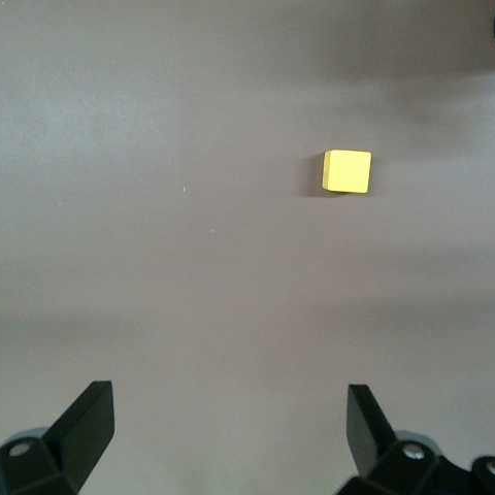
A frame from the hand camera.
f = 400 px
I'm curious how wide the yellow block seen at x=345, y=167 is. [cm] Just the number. 5.6
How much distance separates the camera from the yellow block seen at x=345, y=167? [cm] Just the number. 48.6
